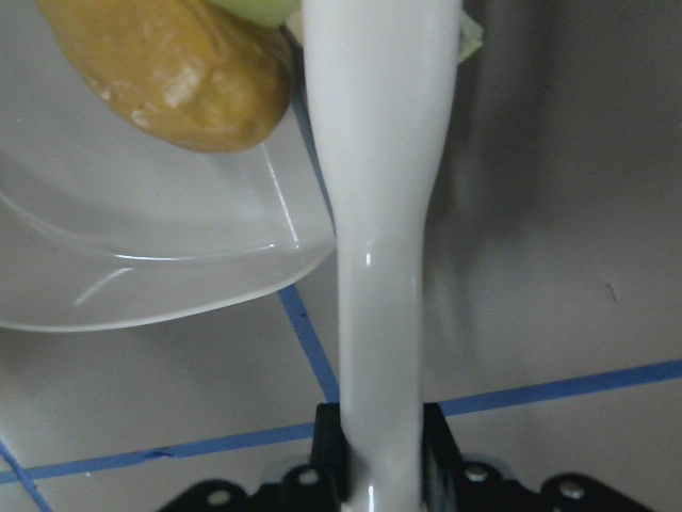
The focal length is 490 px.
**Estimate, in the real 3D scene, the distance from the brush handle at (x=378, y=234) to the point at (x=488, y=427). Use cm.**
15.5 centimetres.

**The brush handle at (x=378, y=234) vs the point at (x=513, y=102): is the first one nearer the camera? Answer yes or no.**
Yes.

**Work out whether the point at (x=653, y=318) or the point at (x=483, y=59) is the more distant one.**
The point at (x=653, y=318).

**Looking at this photo, is the point at (x=488, y=427) farther from the camera than the point at (x=84, y=405)? Answer yes or no.**
No.

